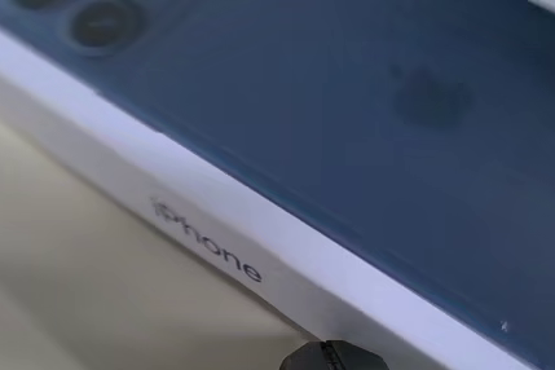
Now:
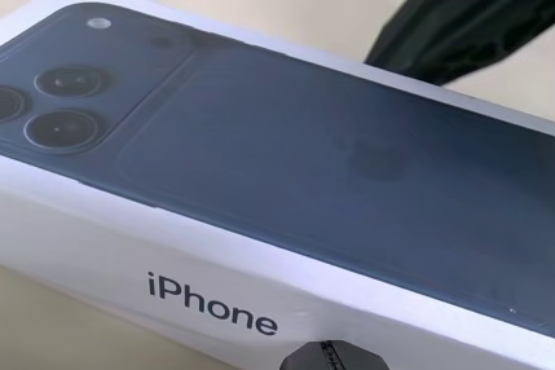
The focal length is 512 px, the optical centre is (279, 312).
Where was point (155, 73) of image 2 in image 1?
out of view
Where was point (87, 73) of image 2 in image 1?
out of view
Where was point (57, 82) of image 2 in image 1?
out of view
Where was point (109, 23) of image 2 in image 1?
out of view
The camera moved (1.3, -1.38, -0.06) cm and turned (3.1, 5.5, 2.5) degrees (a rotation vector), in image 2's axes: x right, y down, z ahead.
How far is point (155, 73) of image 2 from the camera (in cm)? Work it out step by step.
In image 1: out of view, so can't triangulate
Depth by eye ≈ 12.5 cm
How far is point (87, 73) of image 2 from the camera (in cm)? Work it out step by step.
In image 1: out of view, so can't triangulate
Depth by eye ≈ 12.1 cm
